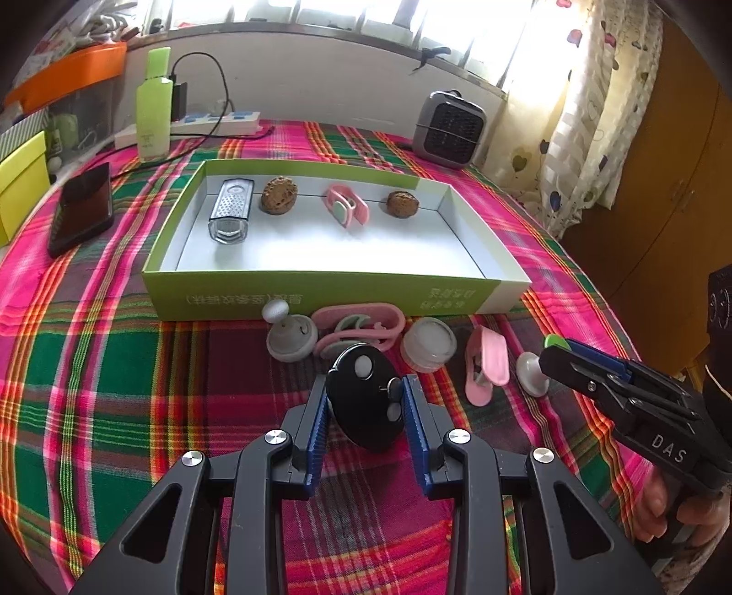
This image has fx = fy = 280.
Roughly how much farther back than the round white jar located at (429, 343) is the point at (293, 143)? About 0.199 m
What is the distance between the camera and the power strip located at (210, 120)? About 0.308 m
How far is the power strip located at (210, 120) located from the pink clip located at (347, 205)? About 0.318 m
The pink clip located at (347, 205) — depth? About 0.212 m
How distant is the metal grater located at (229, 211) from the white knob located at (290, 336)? About 0.102 m
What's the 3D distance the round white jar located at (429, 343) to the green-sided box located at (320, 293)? About 0.062 m
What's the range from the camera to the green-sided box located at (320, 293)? About 0.137 m
